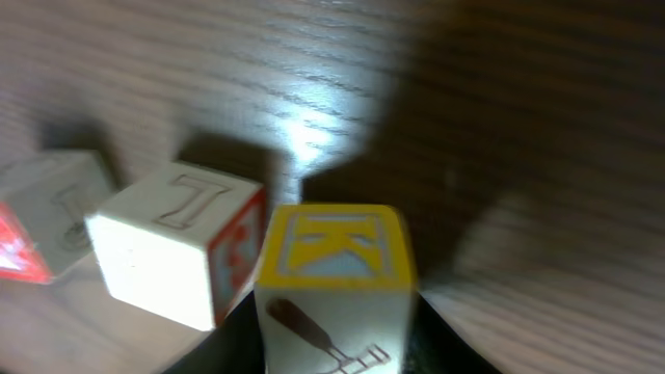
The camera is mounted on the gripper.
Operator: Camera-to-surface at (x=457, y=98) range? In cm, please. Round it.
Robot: 7
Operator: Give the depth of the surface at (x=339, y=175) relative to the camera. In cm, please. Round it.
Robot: 9
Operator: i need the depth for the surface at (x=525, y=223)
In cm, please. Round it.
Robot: 8
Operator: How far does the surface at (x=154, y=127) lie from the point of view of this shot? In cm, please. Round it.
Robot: 10
